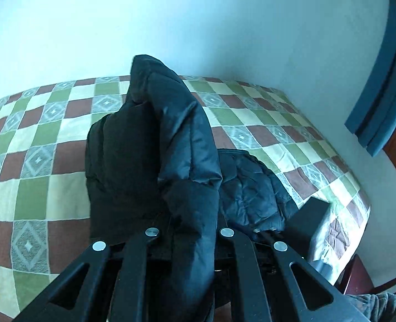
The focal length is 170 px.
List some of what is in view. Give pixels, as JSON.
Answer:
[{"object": "bed", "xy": [24, 172]}]

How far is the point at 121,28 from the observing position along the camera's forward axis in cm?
49.6

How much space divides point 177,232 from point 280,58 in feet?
3.869

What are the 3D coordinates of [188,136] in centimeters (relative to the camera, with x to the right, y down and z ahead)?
(-0.7, -1.7, 11.9)

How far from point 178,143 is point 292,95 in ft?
3.730

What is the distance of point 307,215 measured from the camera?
12.1 cm

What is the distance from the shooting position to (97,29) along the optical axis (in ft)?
1.484

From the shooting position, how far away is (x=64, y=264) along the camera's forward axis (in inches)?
7.13

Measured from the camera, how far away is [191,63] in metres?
0.737

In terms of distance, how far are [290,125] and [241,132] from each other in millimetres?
331

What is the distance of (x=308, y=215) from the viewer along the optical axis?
0.394ft

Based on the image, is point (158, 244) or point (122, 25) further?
point (122, 25)

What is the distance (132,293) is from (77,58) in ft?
2.702

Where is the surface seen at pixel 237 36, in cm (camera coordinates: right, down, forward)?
(20.7, -63.3, 68.9)

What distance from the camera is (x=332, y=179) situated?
0.511 m

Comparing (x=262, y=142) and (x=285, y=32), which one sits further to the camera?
(x=285, y=32)

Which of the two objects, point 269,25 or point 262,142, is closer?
point 262,142

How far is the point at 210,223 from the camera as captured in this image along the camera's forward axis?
0.260ft
